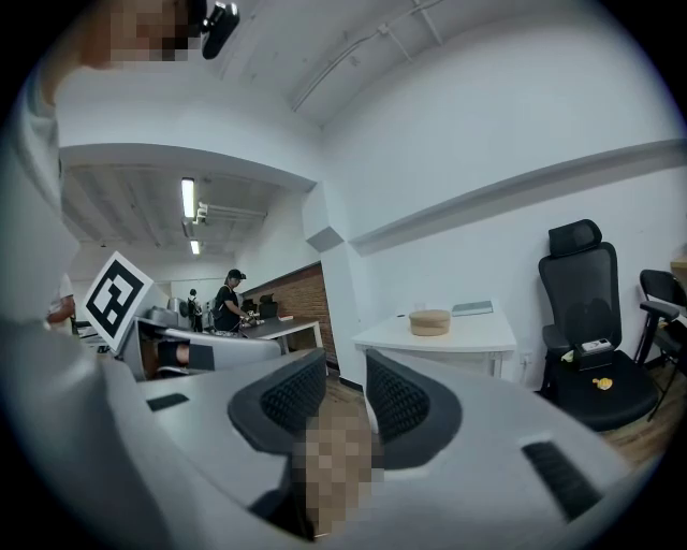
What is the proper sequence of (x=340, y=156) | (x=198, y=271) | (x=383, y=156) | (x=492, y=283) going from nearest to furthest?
(x=492, y=283) < (x=383, y=156) < (x=340, y=156) < (x=198, y=271)

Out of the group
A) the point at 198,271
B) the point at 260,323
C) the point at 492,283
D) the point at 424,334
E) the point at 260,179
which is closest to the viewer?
the point at 424,334

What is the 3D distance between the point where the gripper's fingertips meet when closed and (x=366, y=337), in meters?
0.884

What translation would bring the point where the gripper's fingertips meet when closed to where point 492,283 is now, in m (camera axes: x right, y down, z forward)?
(0.986, 0.039, 0.741)

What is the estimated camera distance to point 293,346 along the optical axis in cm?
282.3

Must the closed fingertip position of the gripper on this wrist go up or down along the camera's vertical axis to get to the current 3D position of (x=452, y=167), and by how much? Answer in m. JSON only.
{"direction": "up", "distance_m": 0.732}

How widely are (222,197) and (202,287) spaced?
4.068m

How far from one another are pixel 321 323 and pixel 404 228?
165.3 centimetres

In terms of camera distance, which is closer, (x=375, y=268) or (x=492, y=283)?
(x=492, y=283)

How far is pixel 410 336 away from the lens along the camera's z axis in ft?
2.502

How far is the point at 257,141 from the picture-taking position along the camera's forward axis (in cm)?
113.6

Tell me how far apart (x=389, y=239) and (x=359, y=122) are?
4.266 feet

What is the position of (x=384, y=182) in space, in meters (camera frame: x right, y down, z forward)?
(0.338, -0.717, 1.220)

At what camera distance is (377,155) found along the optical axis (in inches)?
49.32

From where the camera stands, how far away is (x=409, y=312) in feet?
4.191

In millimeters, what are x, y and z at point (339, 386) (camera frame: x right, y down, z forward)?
(-44, 1278, 1544)

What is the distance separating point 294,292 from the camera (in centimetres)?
270.0

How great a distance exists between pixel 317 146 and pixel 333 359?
2.715 metres

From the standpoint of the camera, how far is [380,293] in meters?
1.480

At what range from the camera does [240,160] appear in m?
1.043

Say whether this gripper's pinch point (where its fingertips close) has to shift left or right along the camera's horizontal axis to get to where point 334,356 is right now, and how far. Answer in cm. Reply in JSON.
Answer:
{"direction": "left", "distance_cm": 11.9}

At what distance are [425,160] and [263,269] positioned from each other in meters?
3.521

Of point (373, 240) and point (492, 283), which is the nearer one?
point (492, 283)

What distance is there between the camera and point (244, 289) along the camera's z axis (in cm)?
498.4

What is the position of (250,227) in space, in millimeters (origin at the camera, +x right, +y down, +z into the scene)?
(-2698, -1217, 4245)

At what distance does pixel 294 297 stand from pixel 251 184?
2251 mm

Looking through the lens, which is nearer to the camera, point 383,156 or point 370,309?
point 383,156
